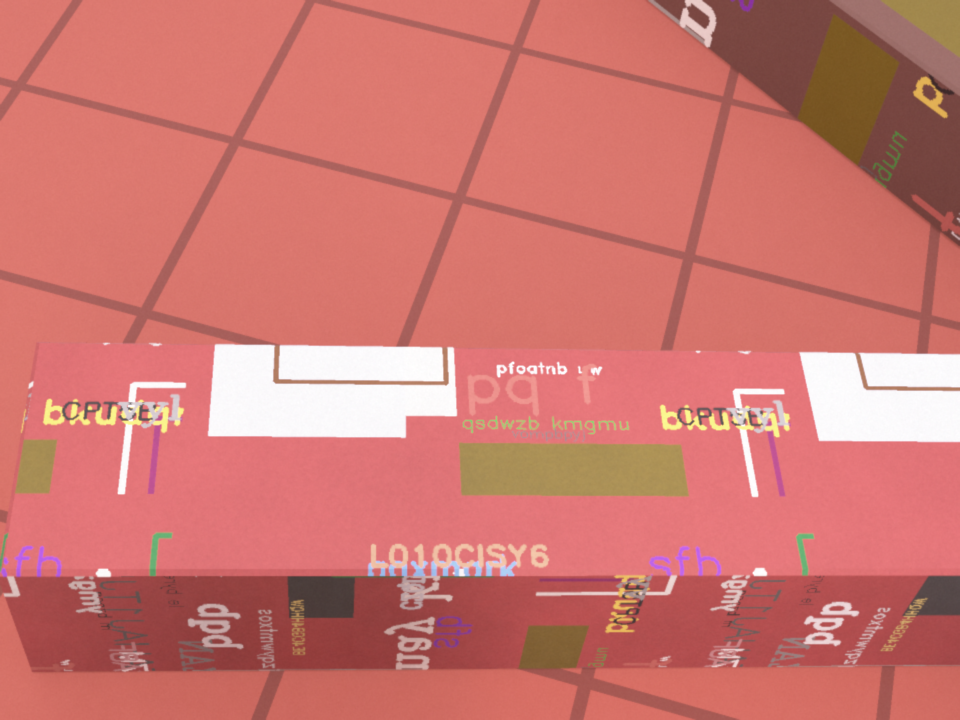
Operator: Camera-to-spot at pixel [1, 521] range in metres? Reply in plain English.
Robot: From the viewpoint of this photo, the spot at pixel [1, 521] is 0.273 metres away.
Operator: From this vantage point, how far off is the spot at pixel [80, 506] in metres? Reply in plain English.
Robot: The distance from the camera to the spot at pixel [80, 506] is 0.236 metres.
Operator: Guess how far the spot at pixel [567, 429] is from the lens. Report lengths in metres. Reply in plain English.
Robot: Seen from the camera, the spot at pixel [567, 429] lies at a depth of 0.252 metres.
